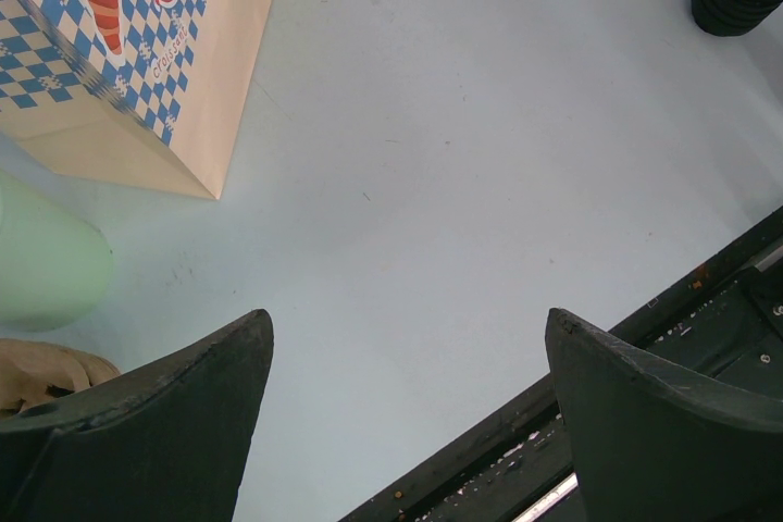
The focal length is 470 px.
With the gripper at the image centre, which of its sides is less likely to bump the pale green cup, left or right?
right
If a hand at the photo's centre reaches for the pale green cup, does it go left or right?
left
